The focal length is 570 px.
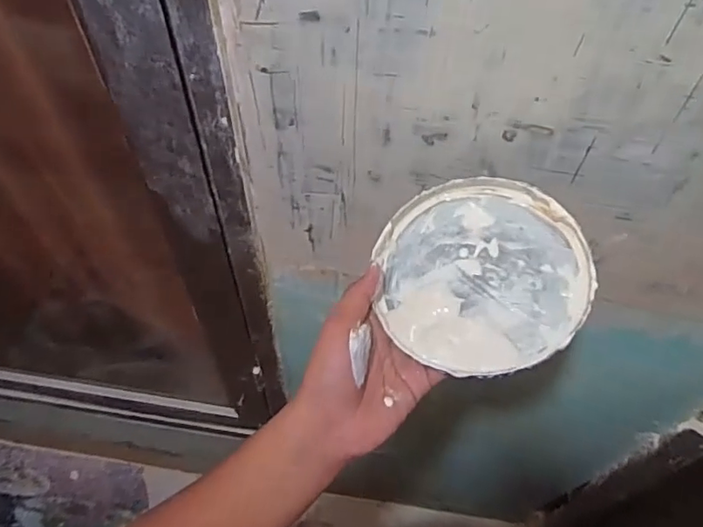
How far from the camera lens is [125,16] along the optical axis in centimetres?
41.3

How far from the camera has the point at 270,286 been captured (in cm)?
67.2

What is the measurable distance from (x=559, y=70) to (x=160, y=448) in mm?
1282

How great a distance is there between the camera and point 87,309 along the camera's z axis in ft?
5.188

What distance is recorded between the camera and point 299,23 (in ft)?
1.277

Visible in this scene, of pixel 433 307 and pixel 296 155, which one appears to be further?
pixel 296 155

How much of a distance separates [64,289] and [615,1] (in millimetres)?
1498

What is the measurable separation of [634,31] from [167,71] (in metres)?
0.335

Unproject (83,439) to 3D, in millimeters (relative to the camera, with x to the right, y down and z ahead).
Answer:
(-632, 414, 1346)

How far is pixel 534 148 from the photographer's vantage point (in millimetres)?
443

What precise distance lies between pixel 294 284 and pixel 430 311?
0.885ft

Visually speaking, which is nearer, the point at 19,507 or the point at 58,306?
the point at 19,507

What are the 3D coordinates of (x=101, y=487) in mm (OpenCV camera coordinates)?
(-629, 563, 1437)

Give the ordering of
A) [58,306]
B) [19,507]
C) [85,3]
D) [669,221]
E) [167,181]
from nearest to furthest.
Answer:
[85,3] → [669,221] → [167,181] → [19,507] → [58,306]

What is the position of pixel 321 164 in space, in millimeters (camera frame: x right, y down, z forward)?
(-26, -85, 492)

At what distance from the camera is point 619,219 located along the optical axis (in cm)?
48.9

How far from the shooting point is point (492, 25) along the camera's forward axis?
1.204 ft

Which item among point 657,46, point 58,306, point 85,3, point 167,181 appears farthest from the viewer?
point 58,306

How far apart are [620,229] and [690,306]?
0.146m

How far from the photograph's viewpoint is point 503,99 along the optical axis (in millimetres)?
414

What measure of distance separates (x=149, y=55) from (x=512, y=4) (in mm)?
270

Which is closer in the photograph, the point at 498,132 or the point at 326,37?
the point at 326,37

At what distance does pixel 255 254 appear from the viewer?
2.059 feet
